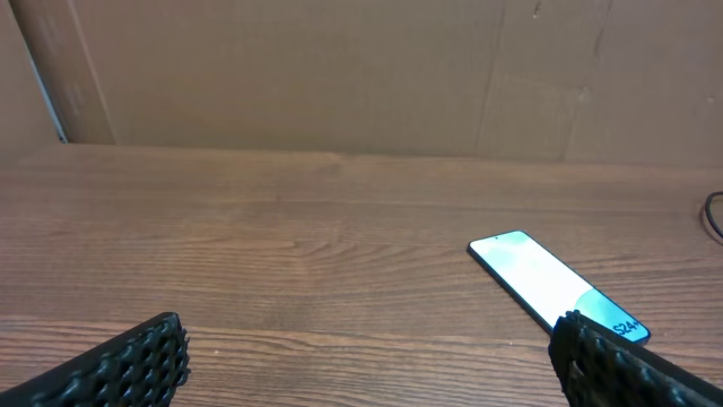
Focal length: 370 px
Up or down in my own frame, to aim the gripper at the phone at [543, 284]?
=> down
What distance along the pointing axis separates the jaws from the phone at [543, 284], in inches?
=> 8.0 inches
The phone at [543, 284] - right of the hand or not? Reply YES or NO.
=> YES
